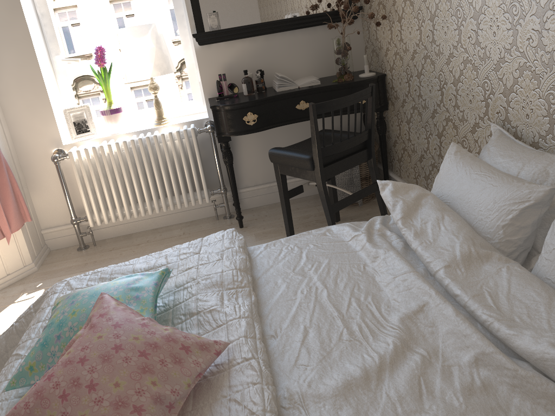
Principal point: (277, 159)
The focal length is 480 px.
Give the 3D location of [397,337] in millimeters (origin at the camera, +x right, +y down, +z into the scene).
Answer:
(283, 422, 1133)

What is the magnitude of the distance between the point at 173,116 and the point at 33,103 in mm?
894

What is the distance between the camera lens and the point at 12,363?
4.19 feet

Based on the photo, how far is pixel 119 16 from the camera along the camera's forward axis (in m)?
3.18

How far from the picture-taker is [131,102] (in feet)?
11.0

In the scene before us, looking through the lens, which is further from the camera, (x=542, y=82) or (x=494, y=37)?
(x=494, y=37)

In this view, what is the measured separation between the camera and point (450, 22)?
2.10 meters

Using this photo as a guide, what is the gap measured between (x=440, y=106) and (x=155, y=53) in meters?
1.74

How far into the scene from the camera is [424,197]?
5.42 feet

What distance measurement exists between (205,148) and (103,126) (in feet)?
2.46

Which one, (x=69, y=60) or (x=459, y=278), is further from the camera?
(x=69, y=60)

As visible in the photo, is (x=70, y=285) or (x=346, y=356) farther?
(x=70, y=285)

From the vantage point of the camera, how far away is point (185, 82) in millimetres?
3364

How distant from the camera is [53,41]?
10.3ft

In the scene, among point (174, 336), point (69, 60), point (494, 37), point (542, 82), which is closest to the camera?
point (174, 336)

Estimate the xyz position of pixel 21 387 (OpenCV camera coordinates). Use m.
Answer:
(-0.60, 0.53, 1.11)

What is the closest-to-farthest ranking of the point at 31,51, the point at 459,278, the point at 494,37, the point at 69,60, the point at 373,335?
the point at 373,335 → the point at 459,278 → the point at 494,37 → the point at 31,51 → the point at 69,60

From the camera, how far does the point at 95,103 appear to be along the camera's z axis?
10.8ft

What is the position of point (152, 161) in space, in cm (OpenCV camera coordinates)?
(-80, 1, 305)

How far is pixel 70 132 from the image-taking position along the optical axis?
3101 millimetres

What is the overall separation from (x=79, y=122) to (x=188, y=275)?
2.02 meters

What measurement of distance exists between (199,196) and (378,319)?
6.83 ft

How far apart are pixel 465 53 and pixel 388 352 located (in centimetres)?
141
